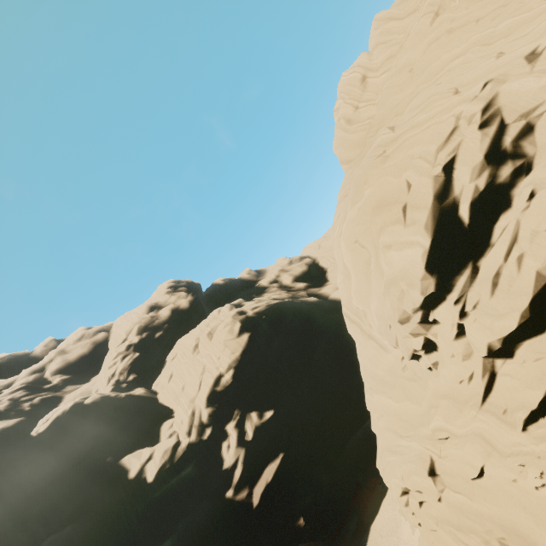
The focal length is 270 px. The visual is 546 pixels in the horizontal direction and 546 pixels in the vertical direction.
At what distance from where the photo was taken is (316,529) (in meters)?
37.8

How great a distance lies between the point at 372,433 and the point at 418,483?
3413 centimetres

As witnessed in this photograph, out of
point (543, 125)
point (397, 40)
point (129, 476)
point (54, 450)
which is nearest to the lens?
point (543, 125)

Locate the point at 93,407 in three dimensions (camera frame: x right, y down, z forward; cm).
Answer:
(-3388, 2535, 5150)

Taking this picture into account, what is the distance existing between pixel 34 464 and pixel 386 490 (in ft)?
183

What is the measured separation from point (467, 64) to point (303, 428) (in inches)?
1890

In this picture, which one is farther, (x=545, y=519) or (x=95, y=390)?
(x=95, y=390)

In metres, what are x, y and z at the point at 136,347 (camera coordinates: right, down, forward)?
(-31.51, 17.29, 63.22)

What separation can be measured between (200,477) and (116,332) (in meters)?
43.6

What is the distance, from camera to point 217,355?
50062 millimetres

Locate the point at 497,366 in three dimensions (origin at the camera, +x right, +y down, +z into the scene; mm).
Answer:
(11895, 4943, 14445)

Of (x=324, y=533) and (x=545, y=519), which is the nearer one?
(x=545, y=519)

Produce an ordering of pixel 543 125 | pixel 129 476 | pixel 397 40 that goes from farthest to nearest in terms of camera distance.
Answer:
pixel 129 476, pixel 397 40, pixel 543 125

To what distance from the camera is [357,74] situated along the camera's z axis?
27.2 metres

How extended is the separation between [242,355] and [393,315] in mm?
36846

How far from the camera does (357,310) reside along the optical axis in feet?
74.6

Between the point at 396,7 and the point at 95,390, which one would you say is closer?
the point at 396,7

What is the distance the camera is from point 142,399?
54.0m

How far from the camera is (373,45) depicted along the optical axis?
2686 cm

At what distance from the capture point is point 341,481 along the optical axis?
41312 mm

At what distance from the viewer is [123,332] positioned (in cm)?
6794

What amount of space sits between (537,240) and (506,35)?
11.7 m

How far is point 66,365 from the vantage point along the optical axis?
229 ft
